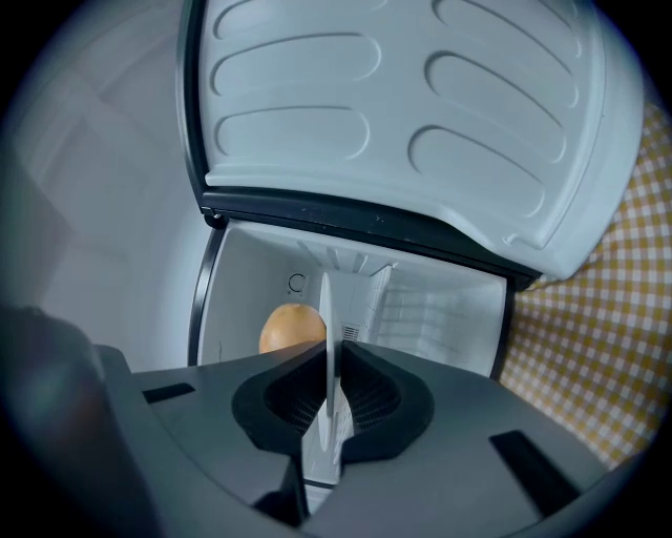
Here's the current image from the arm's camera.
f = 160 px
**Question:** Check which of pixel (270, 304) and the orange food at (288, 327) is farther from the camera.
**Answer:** Pixel (270, 304).

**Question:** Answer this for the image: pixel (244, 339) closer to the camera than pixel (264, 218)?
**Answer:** No.

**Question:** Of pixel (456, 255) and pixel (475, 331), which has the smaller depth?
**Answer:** Pixel (456, 255).

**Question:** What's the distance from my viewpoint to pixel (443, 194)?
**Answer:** Approximately 10.9 centimeters.

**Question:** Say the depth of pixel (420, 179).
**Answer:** Approximately 10.7 centimeters.

